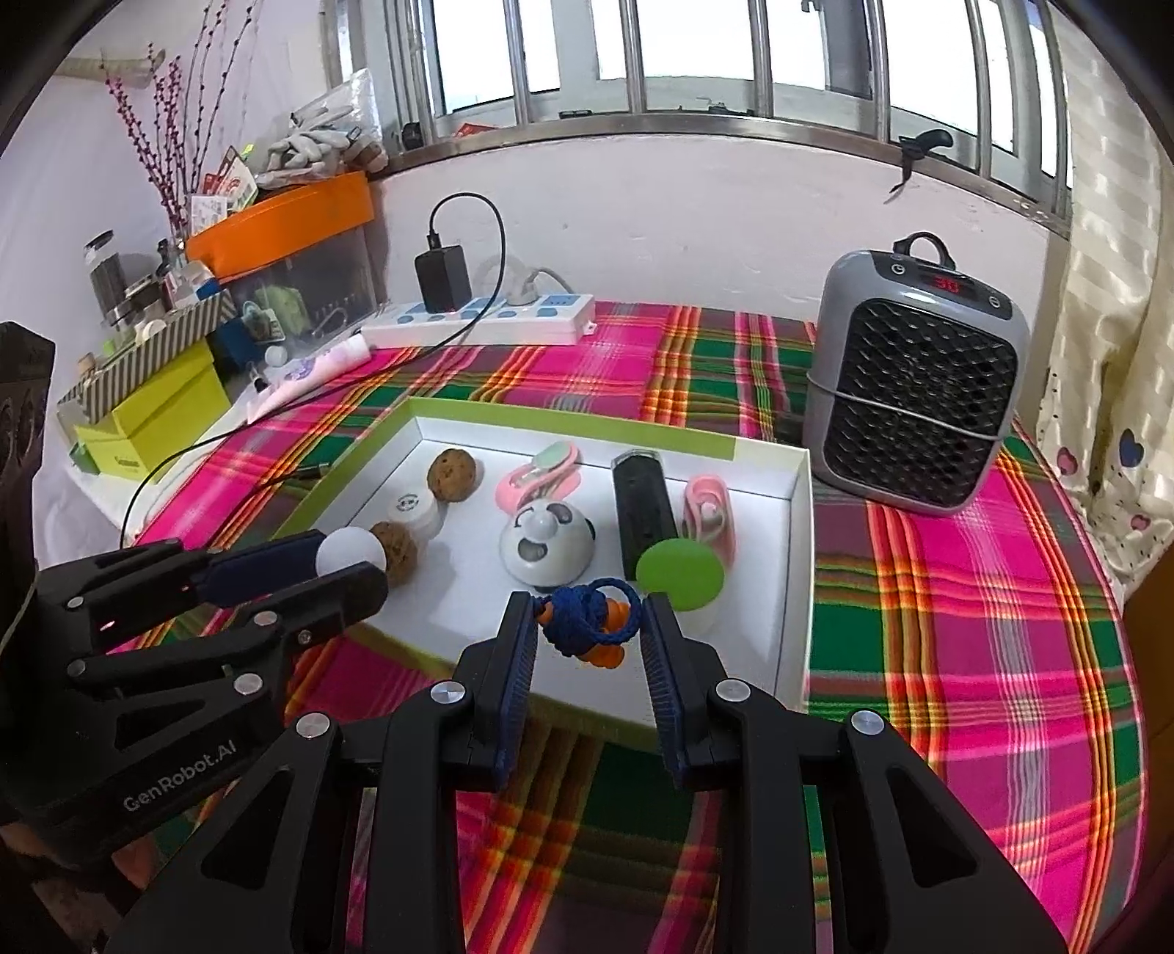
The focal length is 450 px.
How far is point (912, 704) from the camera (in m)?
0.134
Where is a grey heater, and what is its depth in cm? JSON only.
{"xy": [915, 376], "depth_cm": 16.3}
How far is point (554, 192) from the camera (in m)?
0.449
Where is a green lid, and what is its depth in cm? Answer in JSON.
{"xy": [682, 568], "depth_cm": 16.6}
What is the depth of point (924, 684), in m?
0.139
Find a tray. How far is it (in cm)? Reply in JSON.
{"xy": [458, 591], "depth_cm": 20.2}
